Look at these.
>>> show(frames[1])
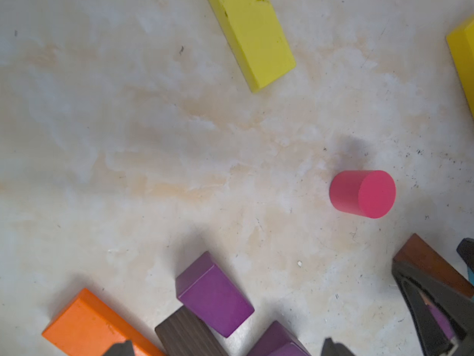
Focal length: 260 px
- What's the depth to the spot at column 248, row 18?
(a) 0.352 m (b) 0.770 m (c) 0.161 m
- c
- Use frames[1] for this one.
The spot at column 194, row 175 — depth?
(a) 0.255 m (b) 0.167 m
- b
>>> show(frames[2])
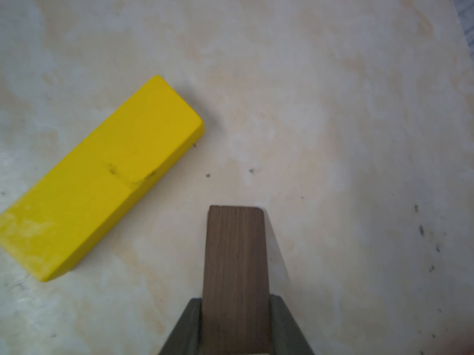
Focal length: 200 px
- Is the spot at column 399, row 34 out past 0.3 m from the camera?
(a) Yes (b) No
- b
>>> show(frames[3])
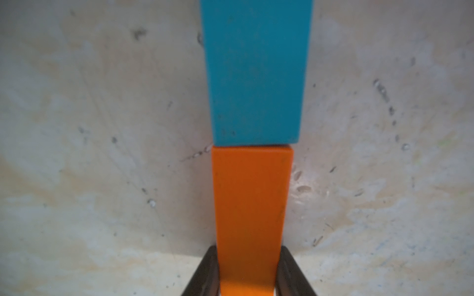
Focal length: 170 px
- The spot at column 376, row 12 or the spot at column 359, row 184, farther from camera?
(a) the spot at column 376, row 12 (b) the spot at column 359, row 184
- b
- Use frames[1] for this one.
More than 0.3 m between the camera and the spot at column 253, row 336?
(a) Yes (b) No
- b
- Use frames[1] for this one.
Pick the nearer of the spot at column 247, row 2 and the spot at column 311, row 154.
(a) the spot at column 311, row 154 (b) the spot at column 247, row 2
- b
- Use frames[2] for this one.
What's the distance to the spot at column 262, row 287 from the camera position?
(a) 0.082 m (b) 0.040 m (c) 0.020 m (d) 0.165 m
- a
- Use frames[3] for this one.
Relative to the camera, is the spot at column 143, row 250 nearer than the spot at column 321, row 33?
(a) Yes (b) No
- b
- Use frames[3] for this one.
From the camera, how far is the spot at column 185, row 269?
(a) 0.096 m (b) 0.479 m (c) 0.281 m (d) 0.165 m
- a
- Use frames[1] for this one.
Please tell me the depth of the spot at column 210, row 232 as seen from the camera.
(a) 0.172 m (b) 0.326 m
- a
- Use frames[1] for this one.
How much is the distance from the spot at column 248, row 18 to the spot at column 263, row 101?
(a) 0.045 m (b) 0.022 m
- a
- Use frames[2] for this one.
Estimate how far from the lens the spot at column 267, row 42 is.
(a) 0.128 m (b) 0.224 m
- a
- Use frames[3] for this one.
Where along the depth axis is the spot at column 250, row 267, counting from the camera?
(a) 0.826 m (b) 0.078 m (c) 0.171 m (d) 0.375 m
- b
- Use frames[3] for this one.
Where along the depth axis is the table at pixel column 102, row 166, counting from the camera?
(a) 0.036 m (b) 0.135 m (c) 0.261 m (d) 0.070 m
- d
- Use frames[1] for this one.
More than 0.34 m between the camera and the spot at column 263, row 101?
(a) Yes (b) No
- b
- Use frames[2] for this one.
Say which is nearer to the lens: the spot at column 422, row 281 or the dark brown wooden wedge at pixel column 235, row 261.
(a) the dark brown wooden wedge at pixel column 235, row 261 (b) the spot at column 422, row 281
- a
